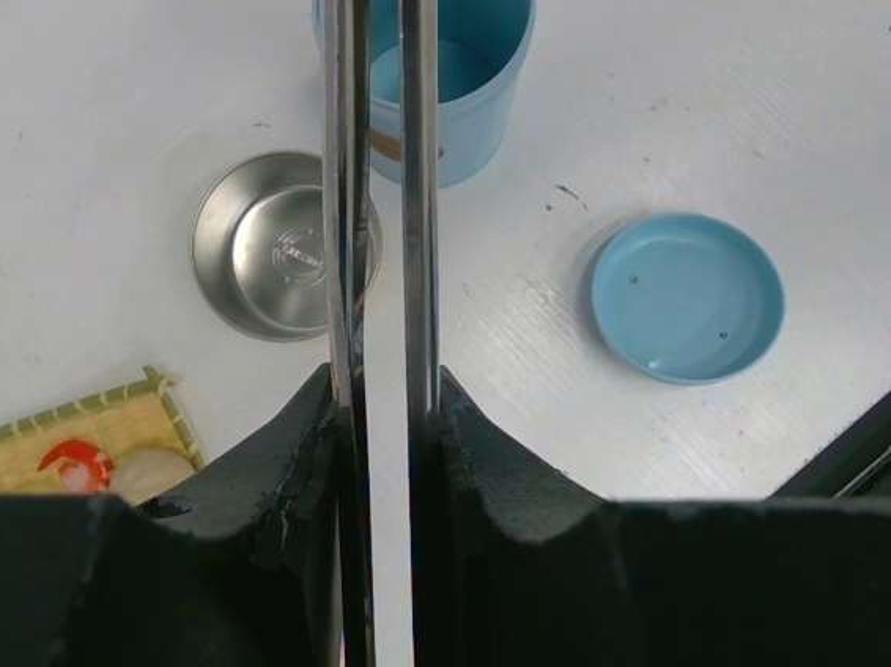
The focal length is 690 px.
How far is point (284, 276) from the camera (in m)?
0.46
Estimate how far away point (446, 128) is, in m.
0.34
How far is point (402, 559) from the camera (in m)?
0.45
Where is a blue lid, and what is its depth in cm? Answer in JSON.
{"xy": [685, 282], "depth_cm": 43.7}
